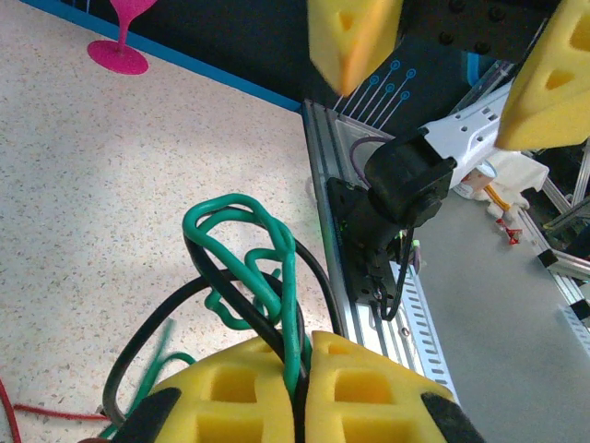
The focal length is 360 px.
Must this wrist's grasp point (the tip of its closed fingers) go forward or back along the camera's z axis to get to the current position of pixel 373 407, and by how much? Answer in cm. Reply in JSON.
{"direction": "back", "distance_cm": 3.3}

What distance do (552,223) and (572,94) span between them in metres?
3.764

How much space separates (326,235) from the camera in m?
0.452

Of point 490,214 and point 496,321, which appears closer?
point 496,321

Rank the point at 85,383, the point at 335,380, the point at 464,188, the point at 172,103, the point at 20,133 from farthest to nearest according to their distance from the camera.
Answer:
the point at 464,188
the point at 172,103
the point at 20,133
the point at 85,383
the point at 335,380

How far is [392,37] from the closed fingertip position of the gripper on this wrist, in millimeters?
129

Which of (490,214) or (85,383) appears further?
(490,214)

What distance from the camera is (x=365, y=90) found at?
66.4 cm

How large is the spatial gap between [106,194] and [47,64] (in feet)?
0.671

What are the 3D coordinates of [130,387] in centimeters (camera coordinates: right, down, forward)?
(-11.5, 11.6, 24.8)

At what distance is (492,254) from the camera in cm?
62.6

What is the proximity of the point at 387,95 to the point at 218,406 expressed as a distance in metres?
0.696

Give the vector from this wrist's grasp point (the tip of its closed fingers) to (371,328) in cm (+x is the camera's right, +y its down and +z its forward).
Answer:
(8.1, 8.1, 29.3)

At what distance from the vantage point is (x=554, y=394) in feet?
1.504

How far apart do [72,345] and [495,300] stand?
0.541 meters

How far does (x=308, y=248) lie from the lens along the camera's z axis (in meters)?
0.420

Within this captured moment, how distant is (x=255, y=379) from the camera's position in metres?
0.070

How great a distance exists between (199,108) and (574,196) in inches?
144.75

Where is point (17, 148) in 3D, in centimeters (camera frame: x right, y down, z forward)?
(-25.5, -6.7, 32.6)

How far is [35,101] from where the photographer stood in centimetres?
36.9

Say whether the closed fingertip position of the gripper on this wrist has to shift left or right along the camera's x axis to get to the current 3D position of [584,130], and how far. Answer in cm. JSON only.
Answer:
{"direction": "right", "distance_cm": 7.9}

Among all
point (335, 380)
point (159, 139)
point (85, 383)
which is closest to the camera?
point (335, 380)

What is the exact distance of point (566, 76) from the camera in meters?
0.086

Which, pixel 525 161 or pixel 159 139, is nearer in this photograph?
pixel 159 139

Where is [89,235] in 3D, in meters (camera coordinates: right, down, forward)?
(-0.176, 0.013, 0.305)

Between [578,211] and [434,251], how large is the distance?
3.228 m

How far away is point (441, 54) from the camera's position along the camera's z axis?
0.624 m
